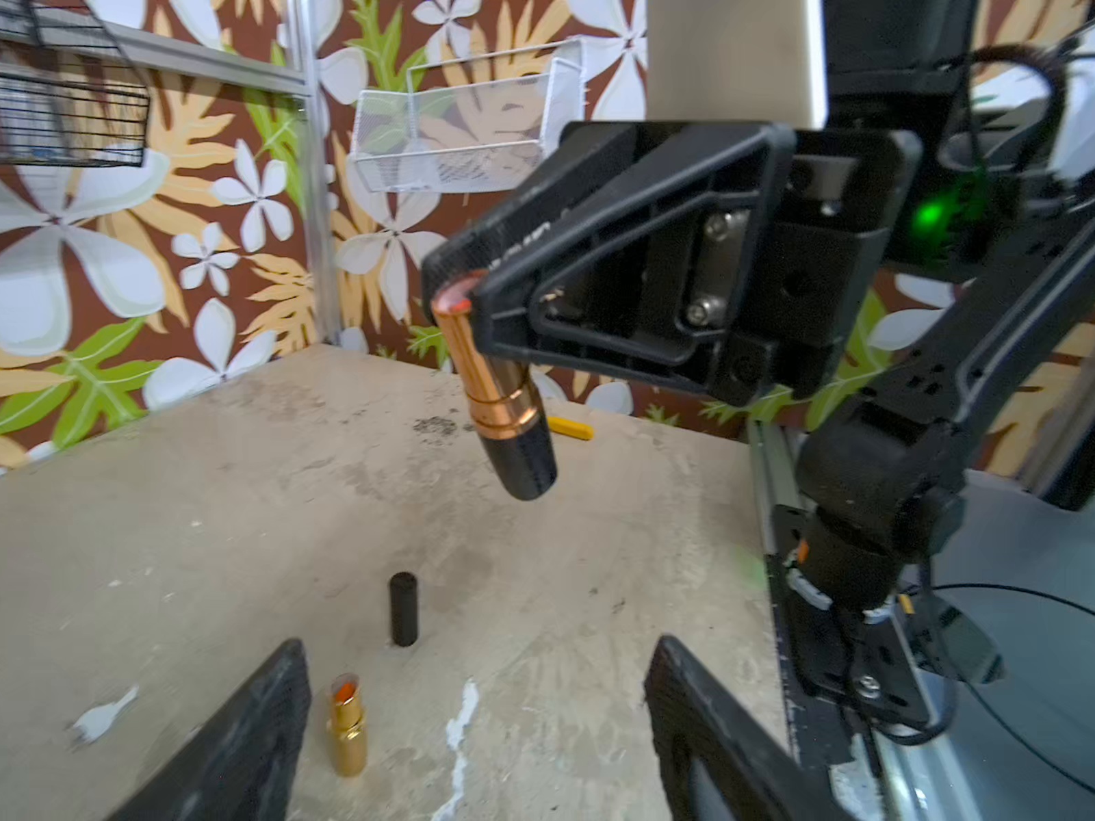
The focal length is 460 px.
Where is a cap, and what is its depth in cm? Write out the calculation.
Location: (402, 609)
Edge pixels: (403, 572), (403, 647)
Apparent size = 647 - 572 = 75 px
Actual size ≈ 5.2 cm
Depth = focal length * actual size / apparent size = 460 * 5.2 / 75 = 31.9 cm
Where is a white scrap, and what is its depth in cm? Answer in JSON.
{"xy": [103, 719], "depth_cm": 27.2}
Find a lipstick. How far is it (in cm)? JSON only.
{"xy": [494, 399], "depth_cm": 11.9}
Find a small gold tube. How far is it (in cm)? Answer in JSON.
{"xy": [349, 726], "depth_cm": 23.8}
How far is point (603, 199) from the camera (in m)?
0.104
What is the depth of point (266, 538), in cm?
40.8
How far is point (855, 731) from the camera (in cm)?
28.6
